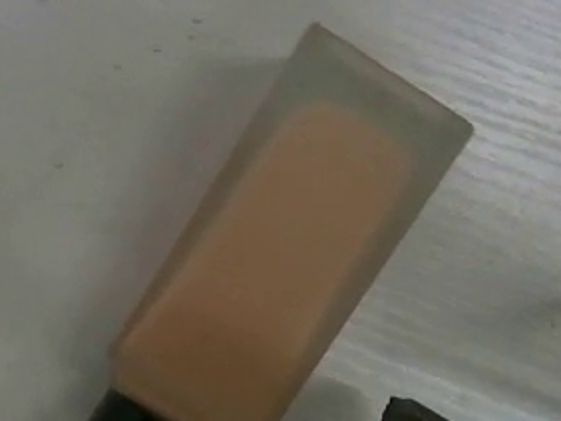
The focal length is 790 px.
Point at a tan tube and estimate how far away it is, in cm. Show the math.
Position in the image: (275, 265)
Endpoints: (161, 265), (314, 364)
Apparent span = sqrt((314 - 161)^2 + (364 - 265)^2) = 182 px
Actual span ≈ 3.1 cm
Depth = focal length * actual span / apparent span = 790 * 3.1 / 182 = 13.5 cm
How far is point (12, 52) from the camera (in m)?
0.155
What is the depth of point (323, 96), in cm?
12.4
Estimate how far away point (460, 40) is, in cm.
15.0
